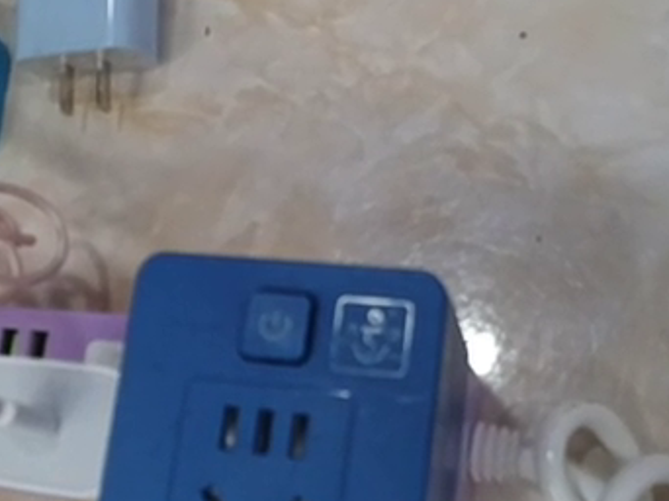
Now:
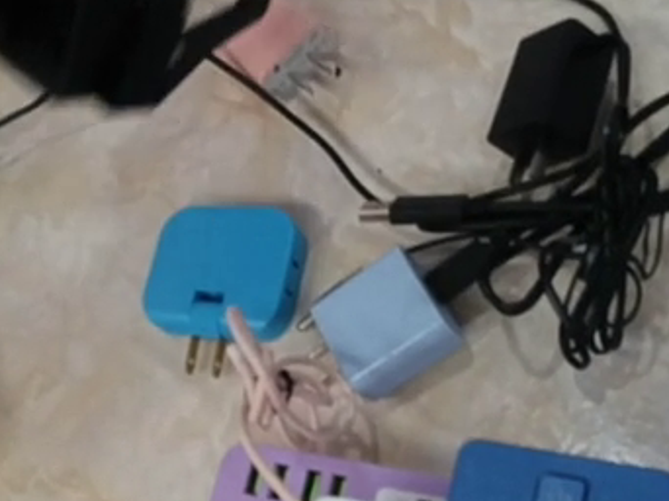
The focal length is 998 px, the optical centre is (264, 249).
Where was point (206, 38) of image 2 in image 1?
moved
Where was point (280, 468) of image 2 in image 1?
out of view
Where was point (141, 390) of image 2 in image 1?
out of view
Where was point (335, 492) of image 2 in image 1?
[38, 352]
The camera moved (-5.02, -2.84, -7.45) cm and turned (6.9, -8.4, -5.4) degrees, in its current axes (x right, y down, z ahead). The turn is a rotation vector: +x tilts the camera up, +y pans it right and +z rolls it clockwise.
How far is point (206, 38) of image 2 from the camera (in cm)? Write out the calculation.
Same point in image 1: it moved, so can't triangulate
Estimated depth ≈ 35.7 cm
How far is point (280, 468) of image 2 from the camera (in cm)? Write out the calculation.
Same point in image 1: out of view, so can't triangulate
Estimated depth ≈ 35.3 cm
